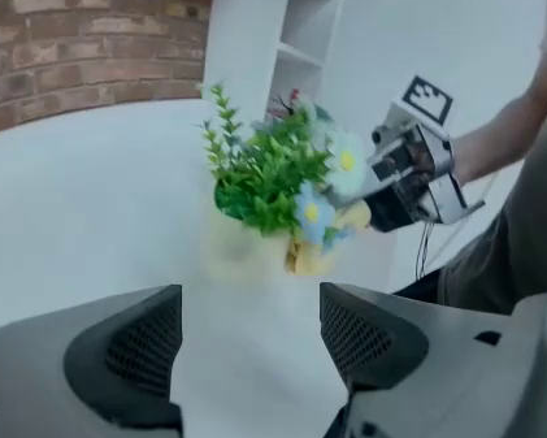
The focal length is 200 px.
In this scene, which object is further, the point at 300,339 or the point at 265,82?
the point at 265,82

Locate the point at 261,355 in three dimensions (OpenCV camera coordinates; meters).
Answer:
(-0.008, 0.126, 0.165)

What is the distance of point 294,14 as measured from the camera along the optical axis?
44.6 centimetres

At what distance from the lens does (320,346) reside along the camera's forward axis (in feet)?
0.599

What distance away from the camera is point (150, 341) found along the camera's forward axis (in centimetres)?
6.0

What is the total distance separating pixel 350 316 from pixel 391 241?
33.1cm

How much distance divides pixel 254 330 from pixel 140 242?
16.9 centimetres

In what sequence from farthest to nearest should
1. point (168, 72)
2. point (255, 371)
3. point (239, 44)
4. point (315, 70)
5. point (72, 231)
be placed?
point (315, 70) > point (168, 72) > point (239, 44) > point (72, 231) > point (255, 371)

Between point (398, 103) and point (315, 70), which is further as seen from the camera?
point (315, 70)

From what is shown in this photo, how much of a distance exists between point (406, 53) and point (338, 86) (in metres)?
0.231

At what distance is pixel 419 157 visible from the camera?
173 millimetres

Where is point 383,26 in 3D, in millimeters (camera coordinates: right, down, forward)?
(345, -541, 373)

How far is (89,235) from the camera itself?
0.624 ft

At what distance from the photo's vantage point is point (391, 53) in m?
0.409

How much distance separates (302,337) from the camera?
7.35 inches

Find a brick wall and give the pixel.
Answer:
[59,17]

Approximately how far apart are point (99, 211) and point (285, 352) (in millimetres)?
297

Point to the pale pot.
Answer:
(242, 251)

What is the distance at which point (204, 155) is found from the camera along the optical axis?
40.9cm
